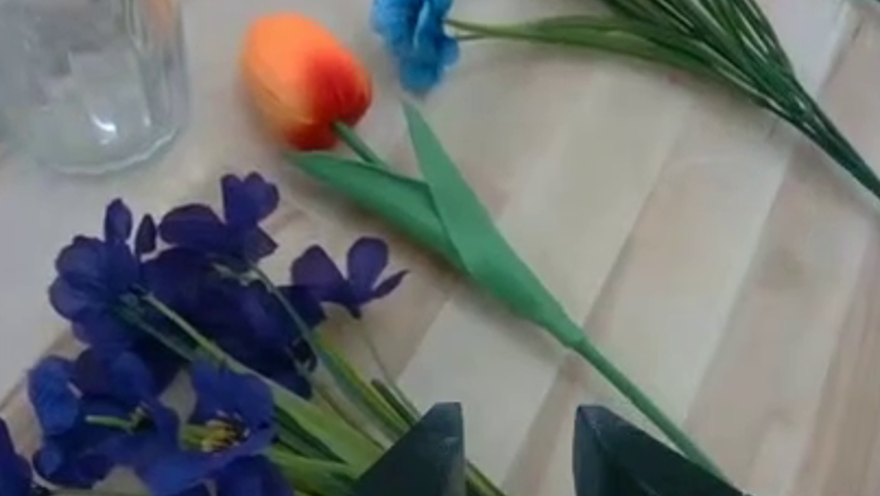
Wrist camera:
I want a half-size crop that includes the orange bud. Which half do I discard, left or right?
right
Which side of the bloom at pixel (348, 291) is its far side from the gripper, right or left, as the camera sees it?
left
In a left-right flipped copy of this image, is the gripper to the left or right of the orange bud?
left
